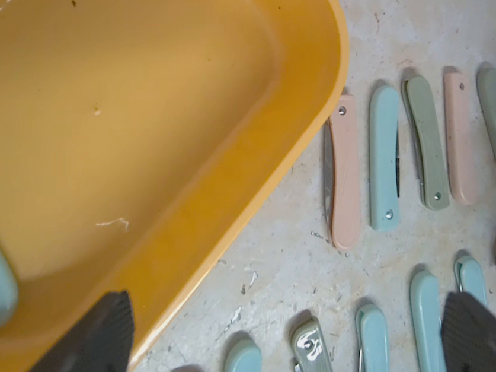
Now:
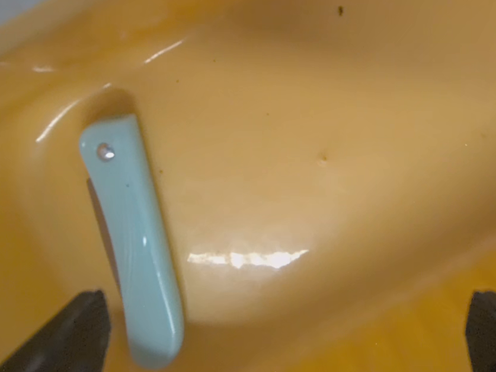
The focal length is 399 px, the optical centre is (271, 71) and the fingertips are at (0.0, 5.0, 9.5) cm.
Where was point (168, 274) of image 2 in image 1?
out of view
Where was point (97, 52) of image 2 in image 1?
out of view
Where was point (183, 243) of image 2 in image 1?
out of view
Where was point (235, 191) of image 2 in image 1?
[29, 158]
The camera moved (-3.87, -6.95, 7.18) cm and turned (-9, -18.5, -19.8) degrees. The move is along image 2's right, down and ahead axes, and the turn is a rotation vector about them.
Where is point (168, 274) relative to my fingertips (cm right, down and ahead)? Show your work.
In image 1: out of view, so can't triangulate
Depth by eye ~ 15.4 cm
Right of the camera ~ -4.0 cm
Down from the camera ~ 7.4 cm
From the fingertips = (right, down, depth) - fingertips = (-4.0, 7.4, 15.4) - (0.0, 5.0, 9.5) = (-4.0, 2.4, 5.9) cm
Would closing now pinch that exact spot? no
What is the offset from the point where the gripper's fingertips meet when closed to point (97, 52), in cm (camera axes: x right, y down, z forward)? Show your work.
In image 1: out of view, so can't triangulate
Depth by eye ~ 13.9 cm
Right of the camera = (x - centre x) * depth / focal length = (97 - 271) * 13.9 / 399 = -6.1 cm
Down from the camera = (y - centre y) * depth / focal length = (52 - 71) * 13.9 / 399 = -0.7 cm
From the fingertips = (right, down, depth) - fingertips = (-6.1, -0.7, 13.9) - (0.0, 5.0, 9.5) = (-6.1, -5.7, 4.4) cm
Would closing now pinch that exact spot? no
